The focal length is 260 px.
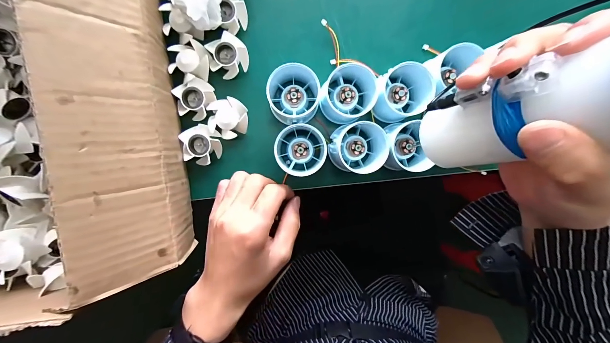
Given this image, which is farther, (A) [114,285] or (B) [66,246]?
(A) [114,285]

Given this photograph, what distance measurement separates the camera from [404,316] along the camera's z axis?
43.5 cm

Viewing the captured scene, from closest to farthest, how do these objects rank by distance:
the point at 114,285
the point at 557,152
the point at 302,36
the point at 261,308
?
the point at 557,152
the point at 114,285
the point at 302,36
the point at 261,308

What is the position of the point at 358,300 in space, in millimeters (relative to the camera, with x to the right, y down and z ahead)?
(87, 210, 424)

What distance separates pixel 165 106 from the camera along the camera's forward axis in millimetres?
255

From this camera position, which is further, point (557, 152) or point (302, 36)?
point (302, 36)

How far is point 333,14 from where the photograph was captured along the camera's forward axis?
29.5cm

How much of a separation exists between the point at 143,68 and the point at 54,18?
6.0cm

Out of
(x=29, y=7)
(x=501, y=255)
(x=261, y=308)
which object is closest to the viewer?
(x=29, y=7)

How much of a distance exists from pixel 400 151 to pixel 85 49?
0.962 feet

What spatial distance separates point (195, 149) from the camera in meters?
0.29

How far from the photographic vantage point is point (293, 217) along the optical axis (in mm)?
273

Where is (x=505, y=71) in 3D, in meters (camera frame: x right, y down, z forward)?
(0.106, -0.053, 0.137)

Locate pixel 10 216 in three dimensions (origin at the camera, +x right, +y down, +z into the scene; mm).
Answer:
(-277, 42, 245)

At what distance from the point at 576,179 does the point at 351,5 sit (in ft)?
0.89

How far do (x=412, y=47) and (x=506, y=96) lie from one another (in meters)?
0.19

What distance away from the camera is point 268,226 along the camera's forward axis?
0.24 meters

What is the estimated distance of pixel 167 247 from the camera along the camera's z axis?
0.24 m

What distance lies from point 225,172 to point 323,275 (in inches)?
10.77

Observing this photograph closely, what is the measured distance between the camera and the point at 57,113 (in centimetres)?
17.9

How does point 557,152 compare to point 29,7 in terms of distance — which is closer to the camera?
point 557,152

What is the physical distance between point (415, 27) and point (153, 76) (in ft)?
0.94

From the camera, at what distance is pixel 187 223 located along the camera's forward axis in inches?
11.02
